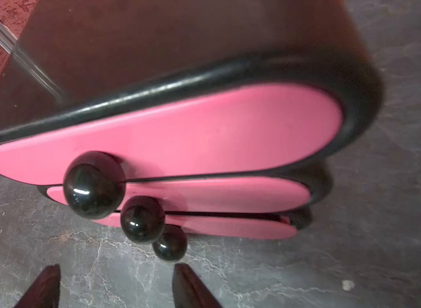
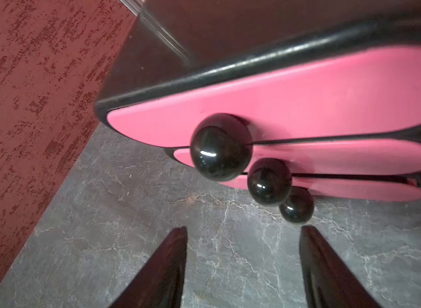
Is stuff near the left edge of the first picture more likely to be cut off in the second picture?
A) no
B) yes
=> A
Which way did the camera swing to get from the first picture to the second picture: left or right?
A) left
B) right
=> A
